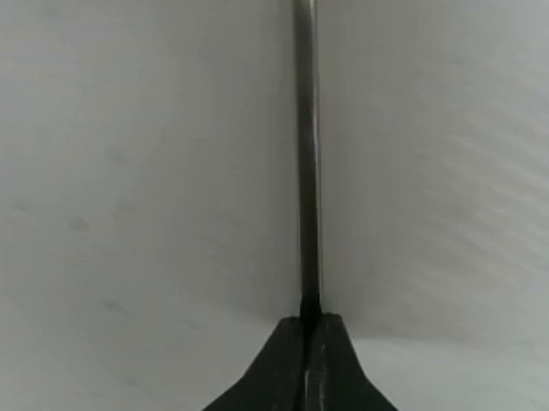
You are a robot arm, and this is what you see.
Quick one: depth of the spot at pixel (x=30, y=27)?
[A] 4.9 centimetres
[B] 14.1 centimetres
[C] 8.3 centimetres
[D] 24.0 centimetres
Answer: B
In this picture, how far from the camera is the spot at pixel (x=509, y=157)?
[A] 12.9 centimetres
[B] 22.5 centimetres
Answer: A
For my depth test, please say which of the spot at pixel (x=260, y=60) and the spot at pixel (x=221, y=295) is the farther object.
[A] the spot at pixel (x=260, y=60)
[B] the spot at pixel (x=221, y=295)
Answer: B
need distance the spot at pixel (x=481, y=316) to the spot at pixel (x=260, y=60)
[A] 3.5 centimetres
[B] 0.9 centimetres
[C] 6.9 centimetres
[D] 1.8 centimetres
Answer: C
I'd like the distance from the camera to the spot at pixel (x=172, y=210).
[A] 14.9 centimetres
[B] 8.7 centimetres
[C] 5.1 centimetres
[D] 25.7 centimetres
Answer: A
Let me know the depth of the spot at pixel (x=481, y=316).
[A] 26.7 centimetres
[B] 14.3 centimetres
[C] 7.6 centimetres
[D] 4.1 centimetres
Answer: B
